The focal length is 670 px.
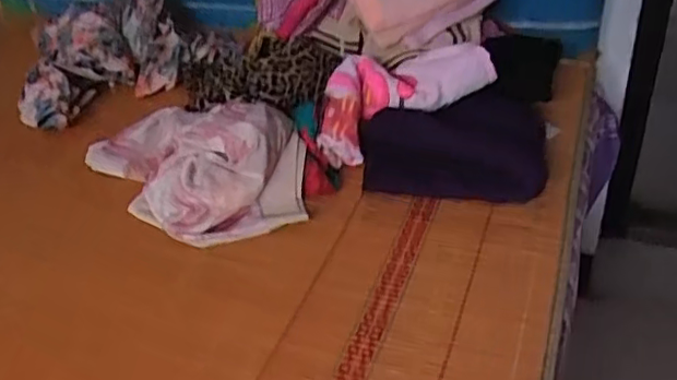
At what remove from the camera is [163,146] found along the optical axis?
0.909m

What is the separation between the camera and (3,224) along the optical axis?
84.1cm

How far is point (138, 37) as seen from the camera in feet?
3.544

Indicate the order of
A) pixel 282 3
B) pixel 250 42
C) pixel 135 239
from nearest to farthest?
1. pixel 135 239
2. pixel 282 3
3. pixel 250 42

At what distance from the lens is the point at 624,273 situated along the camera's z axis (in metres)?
1.493

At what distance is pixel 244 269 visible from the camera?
715mm

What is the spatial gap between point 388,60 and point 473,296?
1.232ft

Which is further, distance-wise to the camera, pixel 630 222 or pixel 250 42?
pixel 630 222

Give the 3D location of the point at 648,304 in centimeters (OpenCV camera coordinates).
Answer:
(68.4, 25.2, 147.9)

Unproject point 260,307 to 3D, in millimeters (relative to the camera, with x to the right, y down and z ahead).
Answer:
(-78, 117, 665)

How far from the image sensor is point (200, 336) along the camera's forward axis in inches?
25.43

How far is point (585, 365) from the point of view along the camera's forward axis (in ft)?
4.932

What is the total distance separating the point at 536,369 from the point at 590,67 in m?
0.627

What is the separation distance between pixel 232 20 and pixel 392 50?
1.409ft

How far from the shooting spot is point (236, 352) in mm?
626

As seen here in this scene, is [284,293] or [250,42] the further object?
[250,42]

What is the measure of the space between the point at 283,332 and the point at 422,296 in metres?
0.149

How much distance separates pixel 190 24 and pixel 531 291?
786 mm

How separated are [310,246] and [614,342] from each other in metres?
1.022

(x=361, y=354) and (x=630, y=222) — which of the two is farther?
(x=630, y=222)

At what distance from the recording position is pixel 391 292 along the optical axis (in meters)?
0.692

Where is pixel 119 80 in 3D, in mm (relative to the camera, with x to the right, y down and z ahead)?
(-350, -175, 1069)

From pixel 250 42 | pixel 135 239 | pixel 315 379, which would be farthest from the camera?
pixel 250 42
